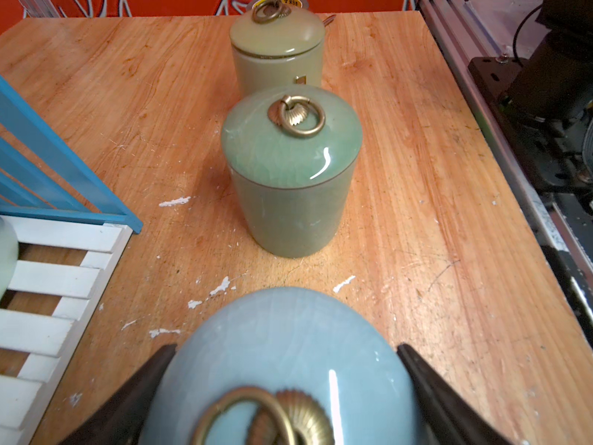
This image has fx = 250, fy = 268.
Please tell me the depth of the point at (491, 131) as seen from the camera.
Around 10.6 inches.

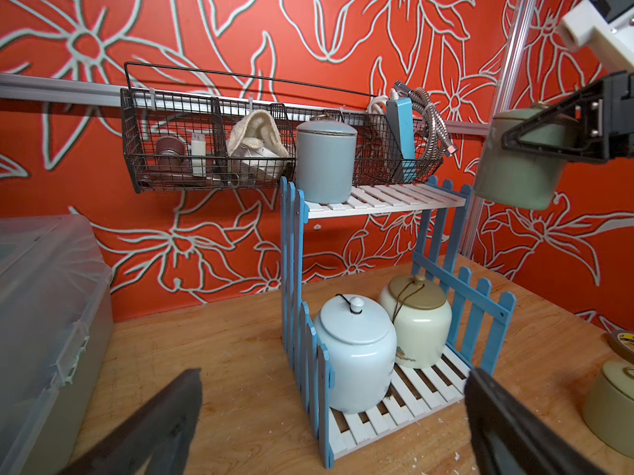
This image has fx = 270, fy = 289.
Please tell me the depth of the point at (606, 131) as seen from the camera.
Around 8.0 inches.

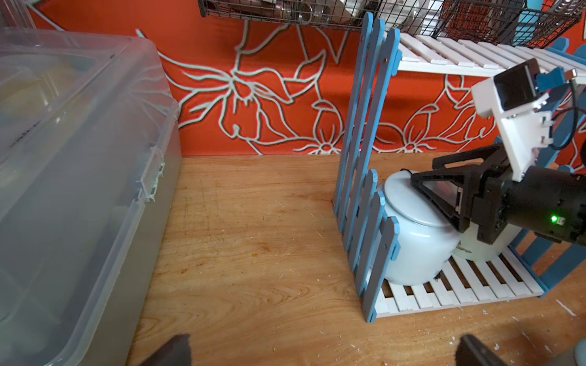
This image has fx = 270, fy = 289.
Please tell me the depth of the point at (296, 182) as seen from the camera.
Around 21.2 inches.

